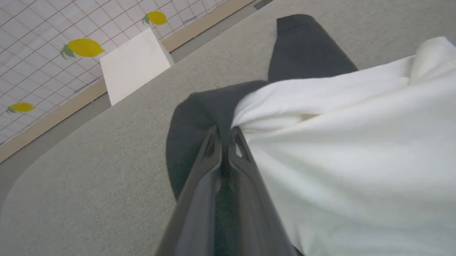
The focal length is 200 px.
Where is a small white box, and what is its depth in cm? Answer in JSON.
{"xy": [133, 64], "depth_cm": 68.8}
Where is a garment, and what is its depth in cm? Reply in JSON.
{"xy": [304, 29], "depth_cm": 26.0}
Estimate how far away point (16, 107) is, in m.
0.732
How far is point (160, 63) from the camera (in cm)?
64.9
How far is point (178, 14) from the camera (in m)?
0.758
